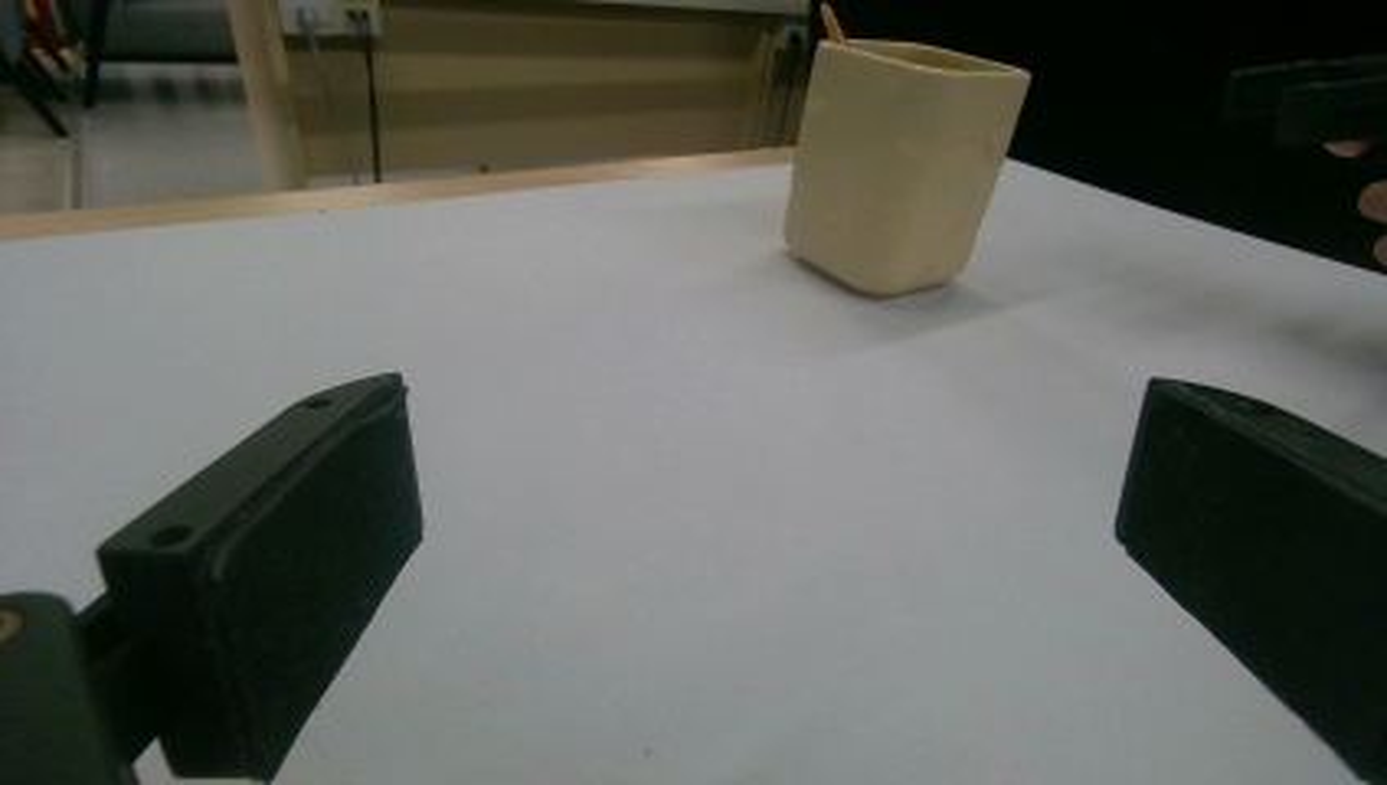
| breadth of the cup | 0.10 meters |
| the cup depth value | 0.31 meters |
